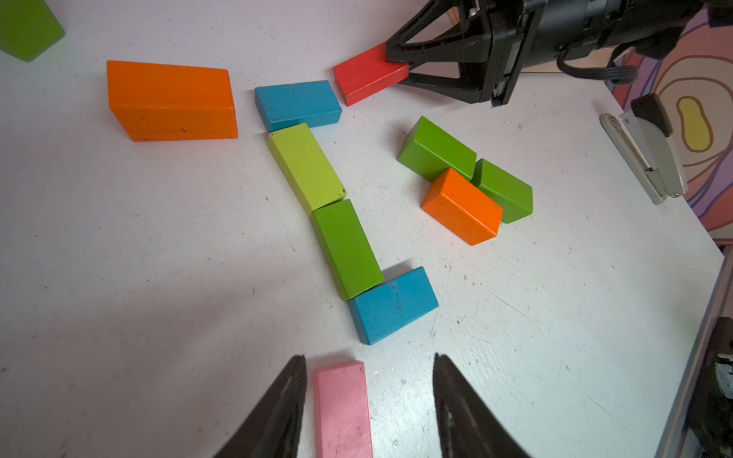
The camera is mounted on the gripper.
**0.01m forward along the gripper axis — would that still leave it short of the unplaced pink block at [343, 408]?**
yes

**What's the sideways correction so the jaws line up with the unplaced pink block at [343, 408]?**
left: 0.014m

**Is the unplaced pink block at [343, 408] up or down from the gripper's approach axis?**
down

